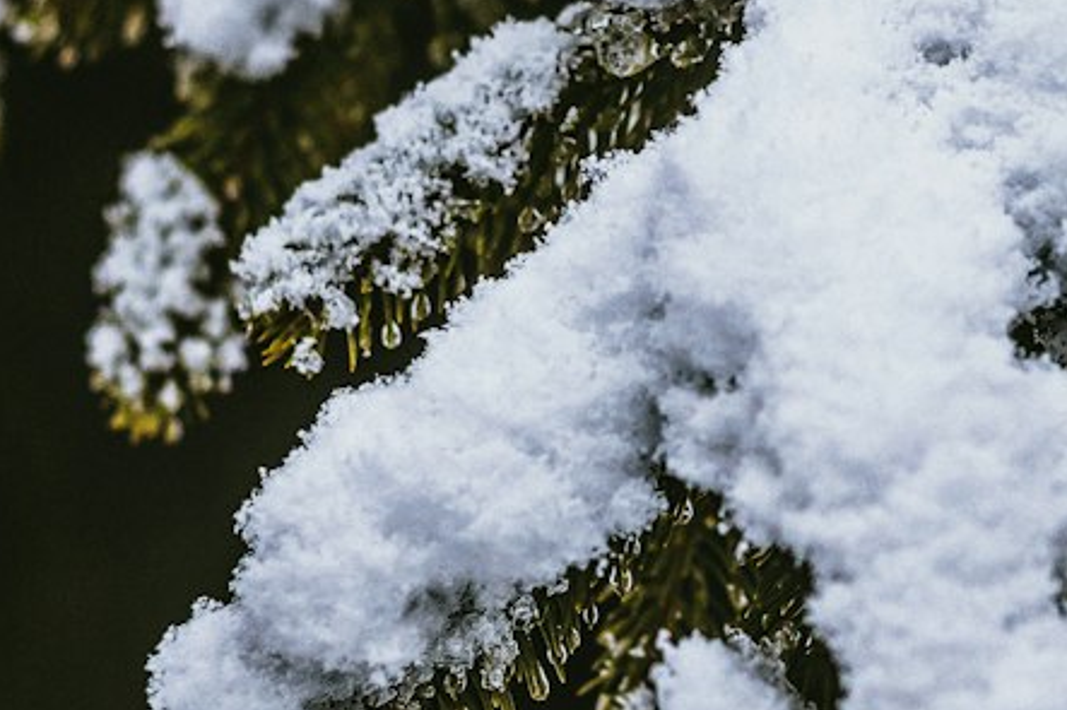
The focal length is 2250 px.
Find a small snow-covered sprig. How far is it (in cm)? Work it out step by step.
Pixel: (162, 302)
Edge pixels: (162, 150), (162, 436)
Size in the image = 436 - 150 = 286 px
True size ~ 3.0 cm
Distance = focal length * true size / size in the image = 2250 * 3.0 / 286 = 23.6 cm
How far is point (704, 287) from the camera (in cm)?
16.6
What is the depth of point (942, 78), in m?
0.172
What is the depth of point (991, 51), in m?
0.173
